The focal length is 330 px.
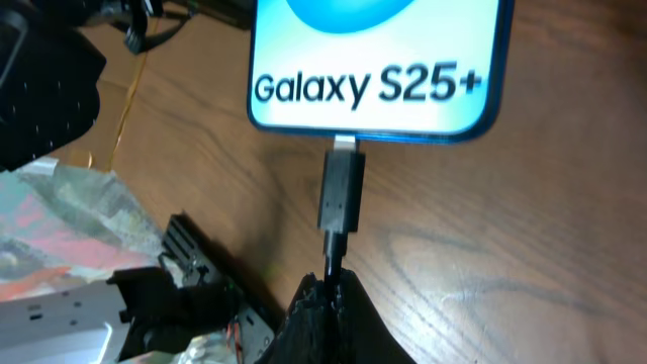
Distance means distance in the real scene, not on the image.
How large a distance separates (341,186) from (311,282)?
26mm

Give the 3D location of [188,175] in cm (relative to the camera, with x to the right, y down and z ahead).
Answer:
(-22.9, -0.8, 56.9)

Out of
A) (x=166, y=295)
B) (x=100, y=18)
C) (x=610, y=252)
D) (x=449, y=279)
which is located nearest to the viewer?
(x=100, y=18)

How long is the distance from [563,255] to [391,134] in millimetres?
248

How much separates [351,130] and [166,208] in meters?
0.595

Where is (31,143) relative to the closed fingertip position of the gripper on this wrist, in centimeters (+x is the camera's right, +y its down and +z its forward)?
(-15.8, -5.5, 8.3)

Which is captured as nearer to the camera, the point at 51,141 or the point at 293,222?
the point at 51,141

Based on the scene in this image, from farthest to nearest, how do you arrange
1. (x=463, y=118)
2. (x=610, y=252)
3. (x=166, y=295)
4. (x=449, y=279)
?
(x=166, y=295)
(x=449, y=279)
(x=610, y=252)
(x=463, y=118)

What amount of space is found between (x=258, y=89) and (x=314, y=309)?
6.2 centimetres

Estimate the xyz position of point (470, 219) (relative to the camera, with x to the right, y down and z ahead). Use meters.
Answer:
(0.134, 0.035, 0.291)

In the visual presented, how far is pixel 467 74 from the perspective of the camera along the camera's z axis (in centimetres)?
7.2

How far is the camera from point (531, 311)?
0.255m

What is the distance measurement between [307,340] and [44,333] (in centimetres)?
31.0

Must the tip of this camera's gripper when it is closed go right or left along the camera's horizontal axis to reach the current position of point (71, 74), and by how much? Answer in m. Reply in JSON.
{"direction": "left", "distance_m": 0.132}

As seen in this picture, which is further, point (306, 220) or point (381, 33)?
point (306, 220)

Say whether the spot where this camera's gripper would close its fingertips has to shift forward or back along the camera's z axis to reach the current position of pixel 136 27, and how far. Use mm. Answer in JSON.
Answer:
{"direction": "forward", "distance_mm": 70}

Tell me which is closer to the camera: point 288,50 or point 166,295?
point 288,50

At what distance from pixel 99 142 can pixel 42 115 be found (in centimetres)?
67.3

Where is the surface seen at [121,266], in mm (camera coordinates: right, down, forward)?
(-554, 241, 909)

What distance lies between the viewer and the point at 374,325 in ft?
0.215

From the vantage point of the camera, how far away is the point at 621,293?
0.227 metres

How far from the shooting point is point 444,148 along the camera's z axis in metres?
0.313

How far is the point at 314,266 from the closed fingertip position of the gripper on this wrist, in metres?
0.298

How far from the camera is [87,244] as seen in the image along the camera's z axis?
828 millimetres

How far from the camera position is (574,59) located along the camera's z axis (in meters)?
0.260

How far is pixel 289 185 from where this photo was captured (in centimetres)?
42.4

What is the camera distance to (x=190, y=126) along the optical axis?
583 mm
